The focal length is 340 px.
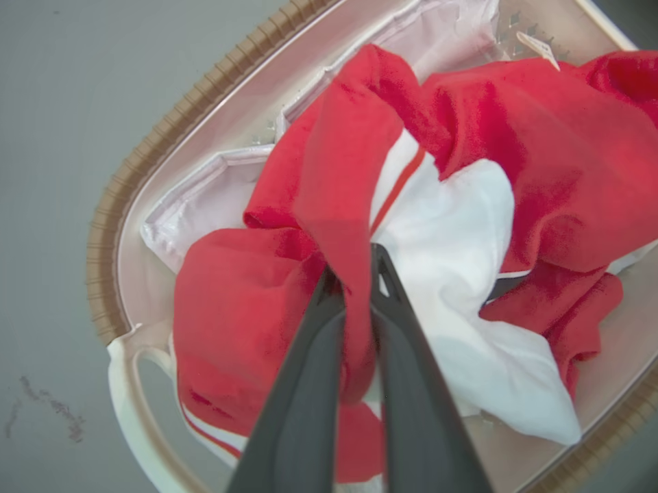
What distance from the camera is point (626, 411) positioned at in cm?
13.3

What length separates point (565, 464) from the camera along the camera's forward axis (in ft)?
0.45

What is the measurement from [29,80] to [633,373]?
51.8 cm

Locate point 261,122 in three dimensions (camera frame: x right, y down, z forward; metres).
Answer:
(-0.037, -0.070, 0.185)

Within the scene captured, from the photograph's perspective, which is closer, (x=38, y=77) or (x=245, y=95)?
(x=245, y=95)

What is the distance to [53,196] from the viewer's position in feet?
1.03

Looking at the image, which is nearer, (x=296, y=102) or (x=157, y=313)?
(x=157, y=313)

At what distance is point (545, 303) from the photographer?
158 mm

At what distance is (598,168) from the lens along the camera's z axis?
5.52 inches

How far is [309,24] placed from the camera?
0.524 ft

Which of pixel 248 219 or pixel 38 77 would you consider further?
pixel 38 77

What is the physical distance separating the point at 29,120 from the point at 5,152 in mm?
38

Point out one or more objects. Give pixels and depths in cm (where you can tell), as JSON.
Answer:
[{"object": "basket", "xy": [99, 226], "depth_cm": 14.9}, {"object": "clothing", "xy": [339, 179]}, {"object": "white panel", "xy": [459, 260]}]

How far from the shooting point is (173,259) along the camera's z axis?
0.579 ft

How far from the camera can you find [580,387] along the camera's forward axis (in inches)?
6.25

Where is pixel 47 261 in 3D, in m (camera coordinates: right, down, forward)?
(-0.258, 0.014, 0.312)

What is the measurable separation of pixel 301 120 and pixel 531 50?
0.16 meters

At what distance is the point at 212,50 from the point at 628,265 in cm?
37.1
